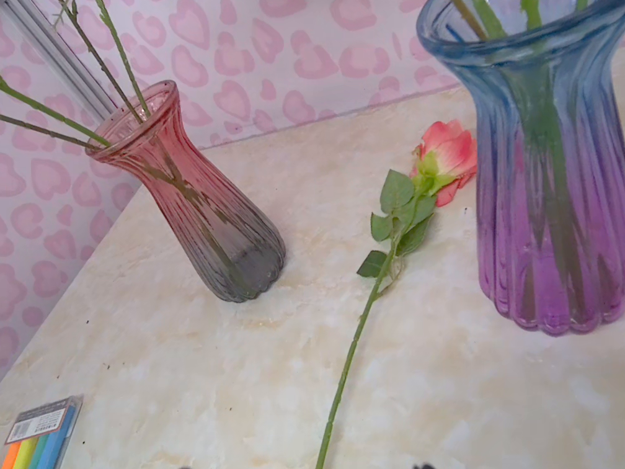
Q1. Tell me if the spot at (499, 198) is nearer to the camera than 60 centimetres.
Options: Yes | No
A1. Yes

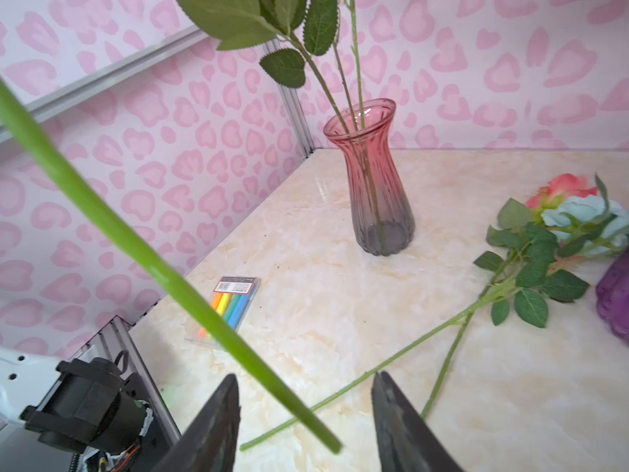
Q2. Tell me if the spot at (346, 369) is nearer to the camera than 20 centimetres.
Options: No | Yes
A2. No

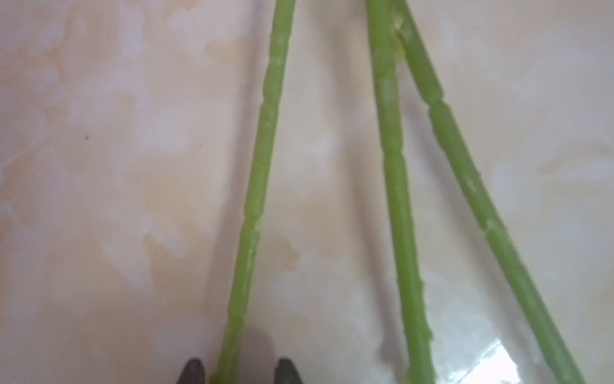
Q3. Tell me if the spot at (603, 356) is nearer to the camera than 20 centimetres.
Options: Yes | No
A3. Yes

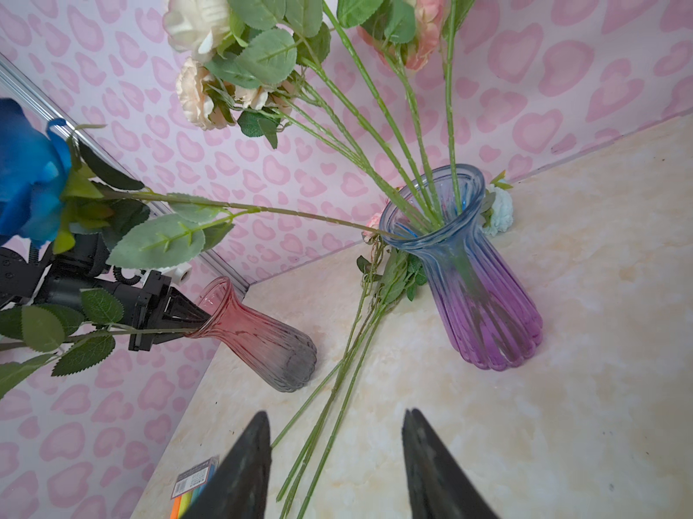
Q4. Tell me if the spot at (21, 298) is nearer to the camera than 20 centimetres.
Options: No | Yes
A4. No

